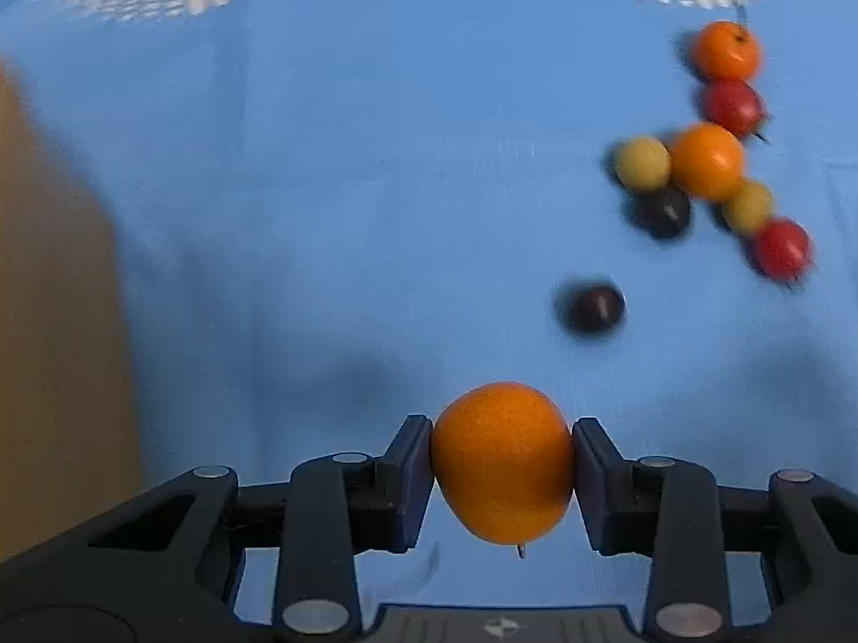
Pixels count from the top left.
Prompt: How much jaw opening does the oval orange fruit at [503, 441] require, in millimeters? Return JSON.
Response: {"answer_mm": 30}

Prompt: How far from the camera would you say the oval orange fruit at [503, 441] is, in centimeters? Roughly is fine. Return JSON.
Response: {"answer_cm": 13}

